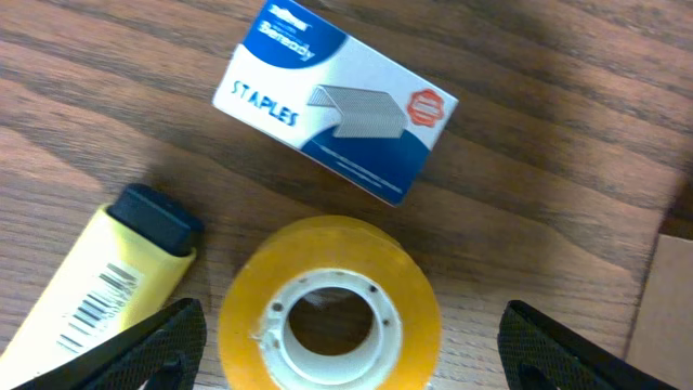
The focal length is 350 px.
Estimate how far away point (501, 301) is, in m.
0.107
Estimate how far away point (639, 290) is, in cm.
10.9
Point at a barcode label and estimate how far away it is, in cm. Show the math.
Location: (92, 320)
Edge pixels: (70, 352), (132, 267)
Size in pixels = sqrt((132 - 70)**2 + (352 - 267)**2) = 105 px
Real size ~ 2.7 cm
Distance = focal length * real size / size in pixels = 350 * 2.7 / 105 = 9.0 cm
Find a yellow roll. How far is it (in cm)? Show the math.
Location: (330, 250)
Edge pixels: (223, 303), (435, 302)
Size in pixels = sqrt((435 - 223)**2 + (303 - 302)**2) = 212 px
Real size ~ 5.1 cm
Distance = focal length * real size / size in pixels = 350 * 5.1 / 212 = 8.4 cm
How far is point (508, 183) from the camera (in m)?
0.103
